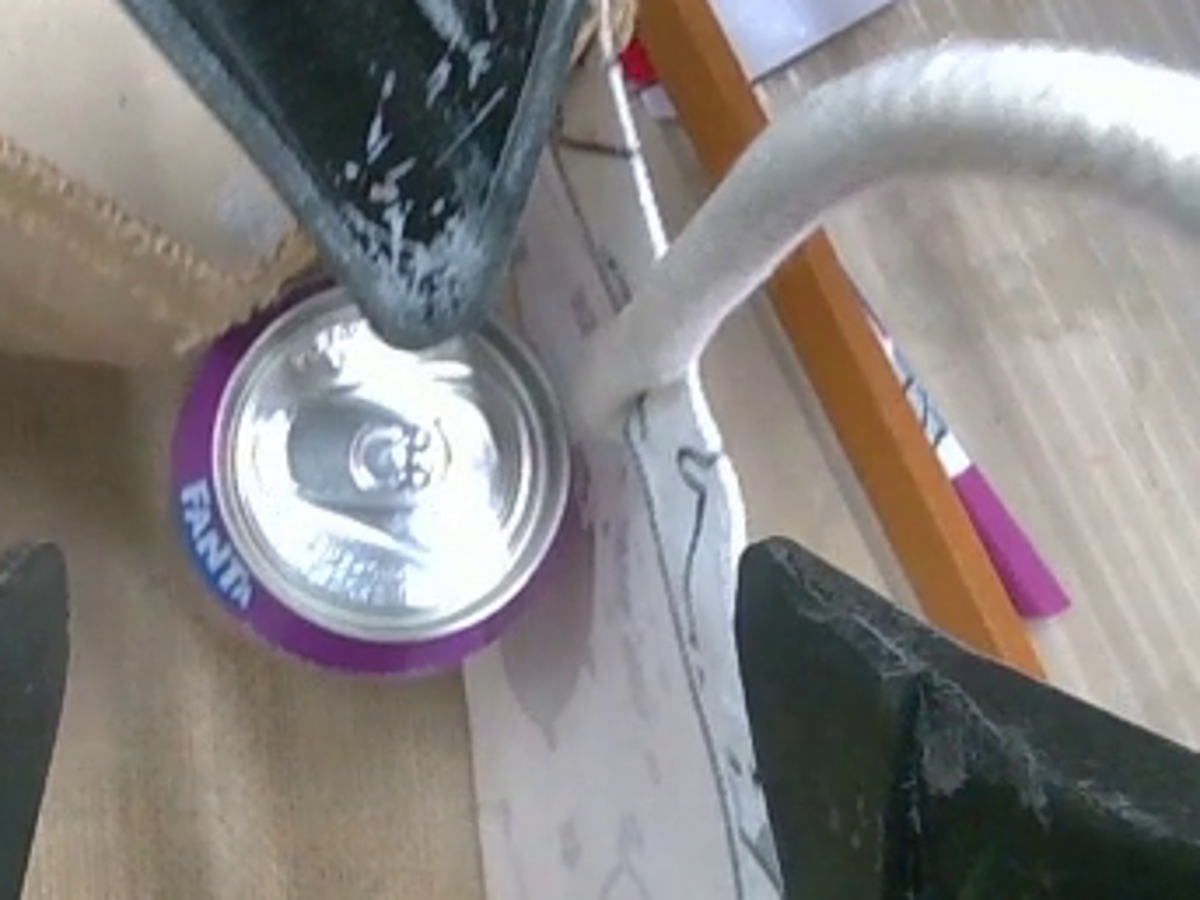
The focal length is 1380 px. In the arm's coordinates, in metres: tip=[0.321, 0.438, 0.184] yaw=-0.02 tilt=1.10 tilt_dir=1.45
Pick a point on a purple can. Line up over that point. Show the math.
Purple can: at (369, 488)
Going straight down, the gripper lands at: (332, 601)
Gap right in the picture ≈ 0.005 m
Gap up in the picture ≈ 0.017 m
Picture right, in the arm's axes = (cos(yaw), sin(yaw)) = (cos(-0.02), sin(-0.02)) = (1.000, -0.020)
Picture up, in the arm's axes = (-sin(yaw), cos(yaw)) = (0.020, 1.000)
Move = gap right × picture right + gap up × picture up = 0.005 × (1.000, -0.020) + 0.017 × (0.020, 1.000) = (0.005, 0.017) m
Target = tip + move = (0.321, 0.438) + (0.005, 0.017) = (0.326, 0.455) m
Distance to move = √(0.005² + 0.017²) = 0.018 m
Already lined up (within 0.02 m)? 0.018 < 0.02, so yes
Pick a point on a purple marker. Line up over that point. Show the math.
Purple marker: at (1037, 597)
Going straight down, the gripper lands at: (332, 601)
Gap right in the picture ≈ 0.186 m
Gap up in the picture ≈ 0.010 m
Picture right, in the arm's axes = (cos(yaw), sin(yaw)) = (cos(-0.02), sin(-0.02)) = (1.000, -0.020)
Picture up, in the arm's axes = (-sin(yaw), cos(yaw)) = (0.020, 1.000)
Move = gap right × picture right + gap up × picture up = 0.186 × (1.000, -0.020) + 0.010 × (0.020, 1.000) = (0.186, 0.006) m
Target = tip + move = (0.321, 0.438) + (0.186, 0.006) = (0.507, 0.444) m
Distance to move = √(0.186² + 0.006²) = 0.186 m
Already lined up (within 0.02 m)? 0.186 ≥ 0.02, so no
